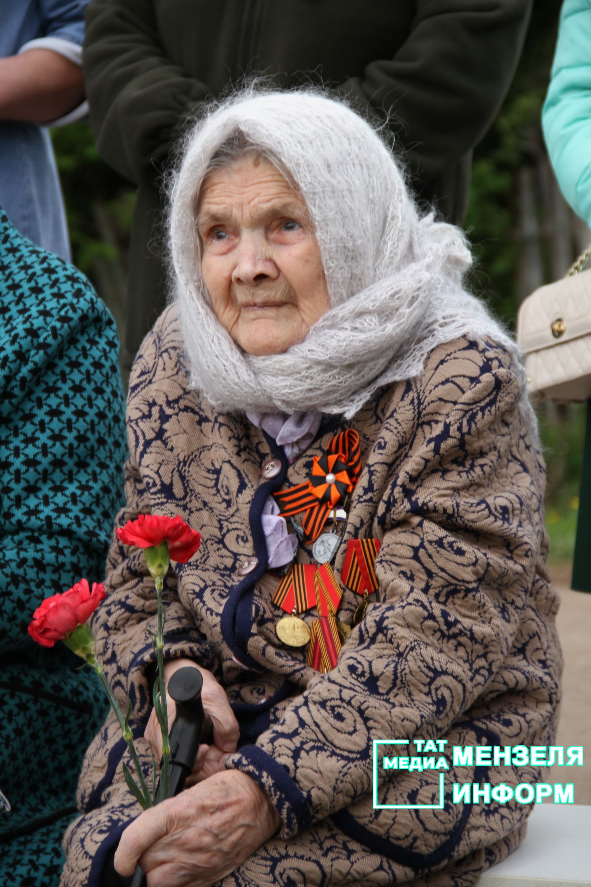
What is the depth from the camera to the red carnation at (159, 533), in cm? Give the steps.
Edges: (116, 528), (193, 554)
Actual size parallel to the image plane ≈ 7.2 cm
Size in the image = √((193 − 116)² + (554 − 528)²) = 81 px
Focal length ≈ 3000 px
Depth = focal length × actual size / size in the image = 3000 × 7.2 / 81 = 266.7 cm
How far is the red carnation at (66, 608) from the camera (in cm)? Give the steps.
Edges: (31, 636), (102, 583)
Actual size parallel to the image plane ≈ 7.8 cm
Size in the image = √((102 − 31)² + (636 − 583)²) = 89 px
Depth = focal length × actual size / size in the image = 3000 × 7.8 / 89 = 262.9 cm
